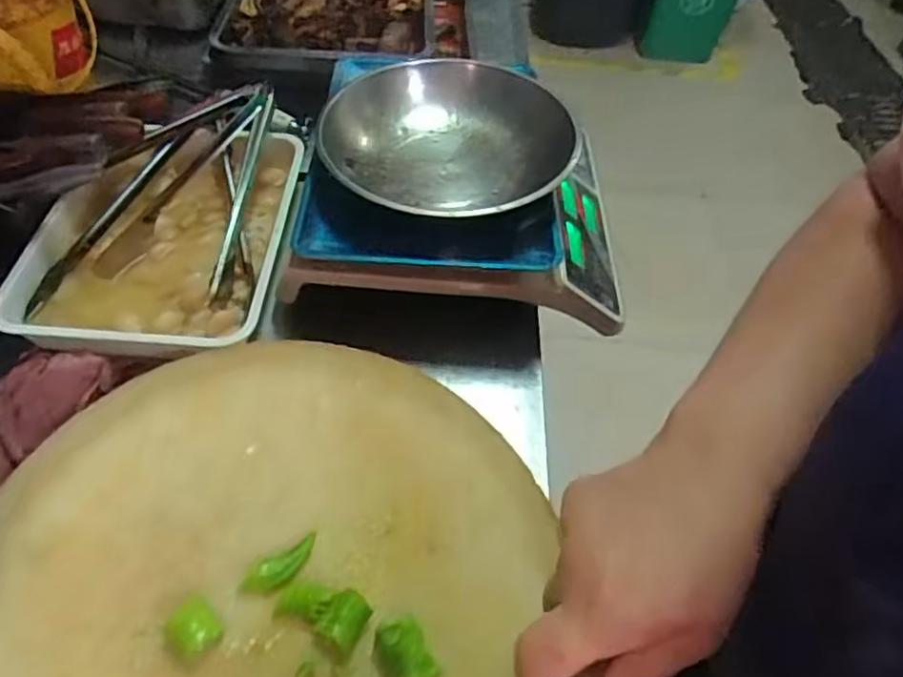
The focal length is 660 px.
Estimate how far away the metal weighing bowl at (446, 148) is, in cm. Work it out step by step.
Edge pixels: (314, 138), (580, 138)
Physical size ≈ 26.4 cm
Apparent size = 580 − 314 = 266 px
Distance = focal length × physical size / apparent size = 660 × 26.4 / 266 = 65.5 cm
